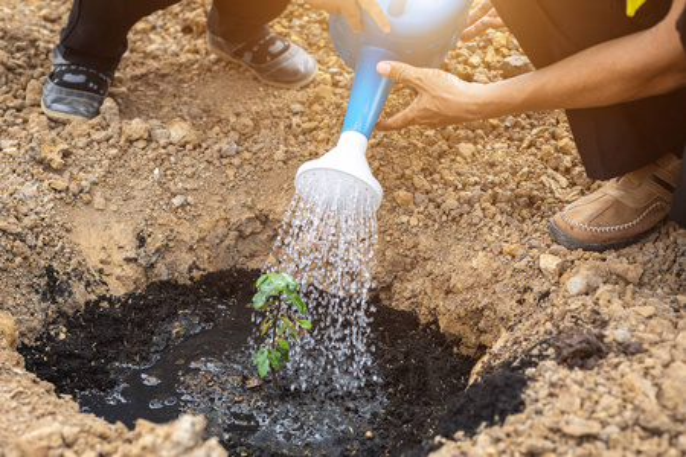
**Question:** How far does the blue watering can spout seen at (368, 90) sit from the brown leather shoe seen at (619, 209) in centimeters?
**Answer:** approx 44cm

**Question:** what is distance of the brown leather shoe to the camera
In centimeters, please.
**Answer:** That's 161cm.

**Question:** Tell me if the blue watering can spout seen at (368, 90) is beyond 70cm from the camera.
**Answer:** yes

